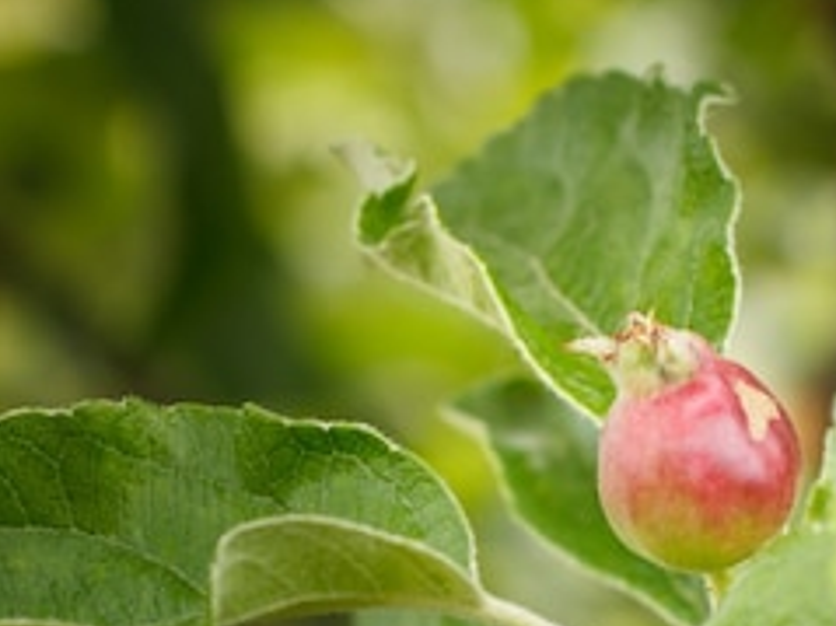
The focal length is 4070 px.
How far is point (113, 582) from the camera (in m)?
0.36
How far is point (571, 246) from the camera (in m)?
0.41
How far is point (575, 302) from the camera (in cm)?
41.0
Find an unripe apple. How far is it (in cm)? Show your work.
Position in the image: (690, 449)
Opposite edges: (634, 316), (736, 561)
Apparent span = √((736 - 634)² + (561 - 316)²) = 265 px
Actual span ≈ 2.3 cm
Depth = focal length · actual span / apparent span = 4070 · 2.3 / 265 = 35.3 cm
